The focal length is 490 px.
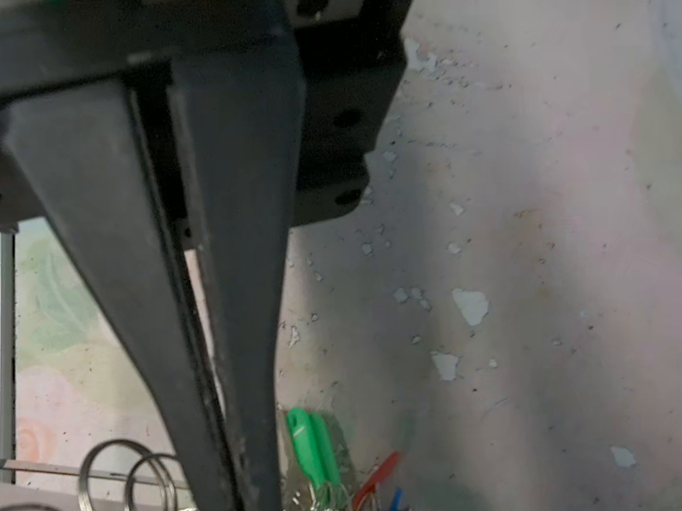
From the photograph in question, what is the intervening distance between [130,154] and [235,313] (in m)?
0.029

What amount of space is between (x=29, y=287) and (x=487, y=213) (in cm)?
26.0

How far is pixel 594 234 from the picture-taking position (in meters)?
0.307

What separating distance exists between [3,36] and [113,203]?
0.099 feet

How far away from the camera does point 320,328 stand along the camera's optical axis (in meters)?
0.261

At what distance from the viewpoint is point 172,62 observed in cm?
7.8

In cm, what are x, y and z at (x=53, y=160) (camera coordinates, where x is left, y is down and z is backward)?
(4.4, -1.4, -7.2)

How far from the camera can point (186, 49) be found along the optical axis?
79 mm

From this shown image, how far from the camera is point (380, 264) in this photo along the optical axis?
11.06 inches

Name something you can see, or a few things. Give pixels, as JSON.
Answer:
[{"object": "keyring", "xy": [85, 491]}, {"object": "green tag", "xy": [311, 455]}]

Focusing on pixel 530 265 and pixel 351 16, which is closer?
pixel 351 16

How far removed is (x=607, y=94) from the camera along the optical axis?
0.346m

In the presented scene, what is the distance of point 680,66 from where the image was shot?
361 millimetres

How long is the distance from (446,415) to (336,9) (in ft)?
0.671

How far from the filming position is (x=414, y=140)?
31.5 cm

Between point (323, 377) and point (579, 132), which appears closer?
point (323, 377)

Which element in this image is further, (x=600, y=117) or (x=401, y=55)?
(x=600, y=117)

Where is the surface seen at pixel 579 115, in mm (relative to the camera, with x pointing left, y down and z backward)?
(-137, -74, -337)
